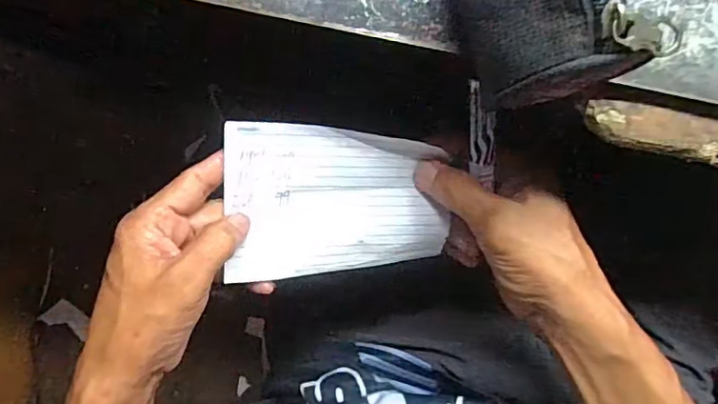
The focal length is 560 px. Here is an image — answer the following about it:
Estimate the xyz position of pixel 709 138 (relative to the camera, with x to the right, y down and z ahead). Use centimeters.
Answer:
(16.3, -2.9, 26.9)

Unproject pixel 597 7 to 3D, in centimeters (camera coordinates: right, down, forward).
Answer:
(8.1, -6.7, 19.6)

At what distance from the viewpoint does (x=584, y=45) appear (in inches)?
7.87

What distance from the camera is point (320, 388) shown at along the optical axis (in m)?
0.427

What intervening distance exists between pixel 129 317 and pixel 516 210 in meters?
0.213

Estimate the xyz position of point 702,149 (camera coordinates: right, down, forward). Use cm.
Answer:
(16.0, -2.5, 27.0)

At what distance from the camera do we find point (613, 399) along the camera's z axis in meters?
0.317

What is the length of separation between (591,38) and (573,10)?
12 millimetres

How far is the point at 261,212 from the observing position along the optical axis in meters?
0.331

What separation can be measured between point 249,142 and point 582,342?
0.217 meters

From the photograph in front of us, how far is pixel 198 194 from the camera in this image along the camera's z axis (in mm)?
315

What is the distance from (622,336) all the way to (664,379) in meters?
0.032

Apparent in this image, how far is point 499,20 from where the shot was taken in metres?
0.216

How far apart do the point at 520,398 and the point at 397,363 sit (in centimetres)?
8.9

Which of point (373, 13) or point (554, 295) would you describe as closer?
point (373, 13)

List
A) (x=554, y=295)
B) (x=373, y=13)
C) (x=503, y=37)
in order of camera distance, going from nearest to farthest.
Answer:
1. (x=503, y=37)
2. (x=373, y=13)
3. (x=554, y=295)

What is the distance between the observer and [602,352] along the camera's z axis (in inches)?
12.18

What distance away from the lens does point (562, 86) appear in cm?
24.9

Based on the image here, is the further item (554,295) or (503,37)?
(554,295)

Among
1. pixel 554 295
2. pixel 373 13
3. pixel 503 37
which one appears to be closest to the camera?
pixel 503 37

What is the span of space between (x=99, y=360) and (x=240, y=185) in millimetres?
120

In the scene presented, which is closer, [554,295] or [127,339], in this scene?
[127,339]

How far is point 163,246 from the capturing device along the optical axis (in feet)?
0.978
